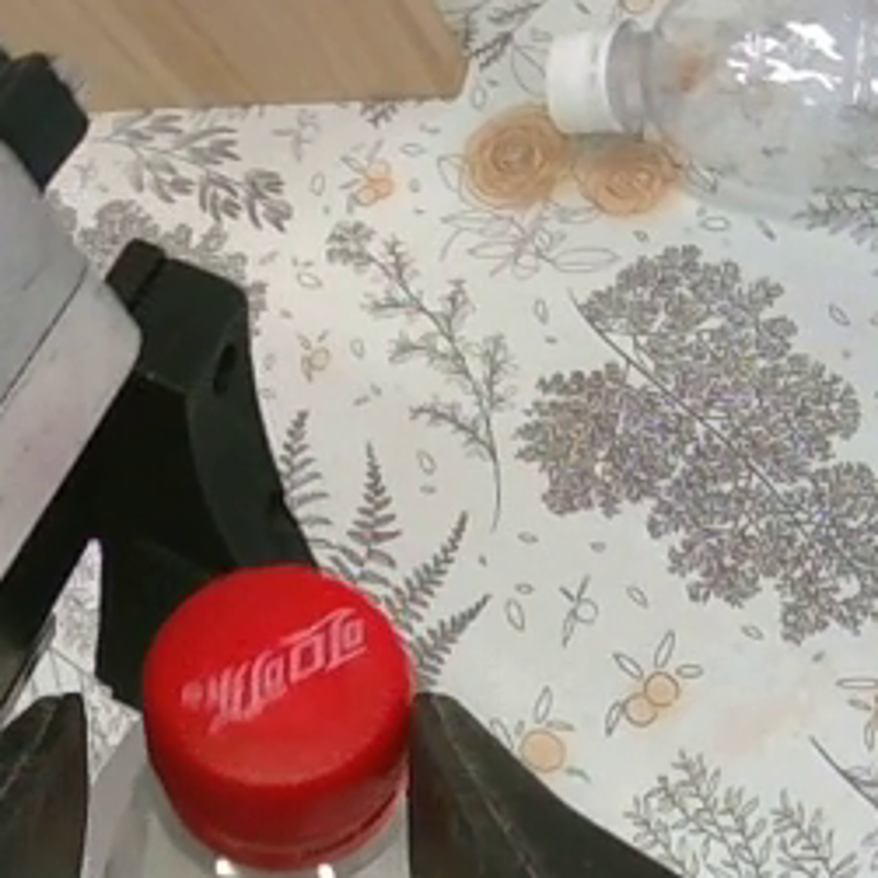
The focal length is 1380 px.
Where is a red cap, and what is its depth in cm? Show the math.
Position in the image: (274, 687)
Edges: (278, 568), (278, 869)
Size in the image = 869 - 568 = 301 px
Actual size ≈ 3.3 cm
Depth = focal length * actual size / size in the image = 1380 * 3.3 / 301 = 15.1 cm
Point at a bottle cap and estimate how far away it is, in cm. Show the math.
Position in the image: (592, 92)
Edges: (591, 34), (595, 132)
Size in the image = sqrt((595 - 591)^2 + (132 - 34)^2) = 98 px
Actual size ≈ 2.8 cm
Depth = focal length * actual size / size in the image = 1380 * 2.8 / 98 = 39.4 cm
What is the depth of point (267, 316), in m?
0.479
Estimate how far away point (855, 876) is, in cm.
33.5
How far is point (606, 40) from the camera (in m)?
0.399
